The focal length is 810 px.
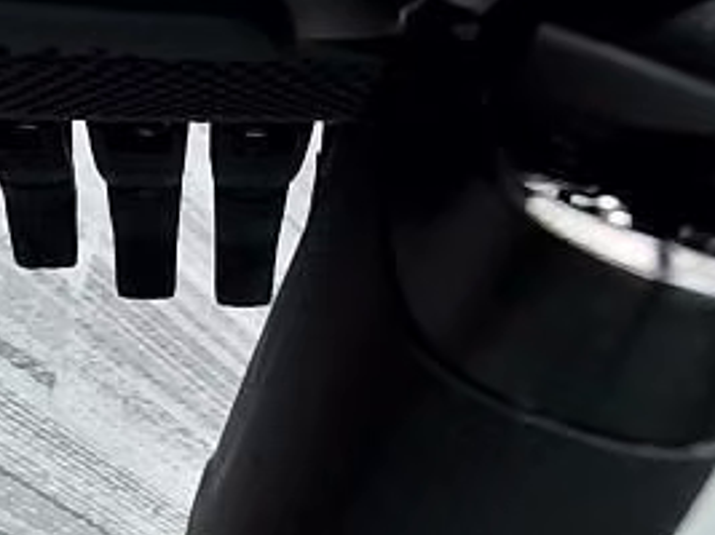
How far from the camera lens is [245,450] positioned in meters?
0.072

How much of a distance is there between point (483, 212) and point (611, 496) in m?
0.022

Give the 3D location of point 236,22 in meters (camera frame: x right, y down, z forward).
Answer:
(-0.009, -0.018, 0.059)

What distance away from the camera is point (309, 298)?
67 millimetres

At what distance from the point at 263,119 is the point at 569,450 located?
4.0 centimetres

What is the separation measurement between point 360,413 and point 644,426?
19 millimetres

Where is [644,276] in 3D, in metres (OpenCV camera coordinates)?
(0.017, 0.001, 0.054)

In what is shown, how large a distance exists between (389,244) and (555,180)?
1.2cm

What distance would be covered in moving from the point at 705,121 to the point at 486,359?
2.4 centimetres

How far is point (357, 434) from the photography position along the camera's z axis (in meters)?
0.063

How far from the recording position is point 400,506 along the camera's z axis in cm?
6.3

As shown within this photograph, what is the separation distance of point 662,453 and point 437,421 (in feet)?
0.049

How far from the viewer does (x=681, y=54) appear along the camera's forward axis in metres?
0.061

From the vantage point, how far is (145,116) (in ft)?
0.254

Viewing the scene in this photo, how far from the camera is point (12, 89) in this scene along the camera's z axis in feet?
0.233

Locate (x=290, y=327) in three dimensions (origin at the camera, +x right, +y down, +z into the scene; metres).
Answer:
(-0.006, 0.005, 0.069)

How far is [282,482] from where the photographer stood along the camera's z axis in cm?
6.8

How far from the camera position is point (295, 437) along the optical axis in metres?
0.066
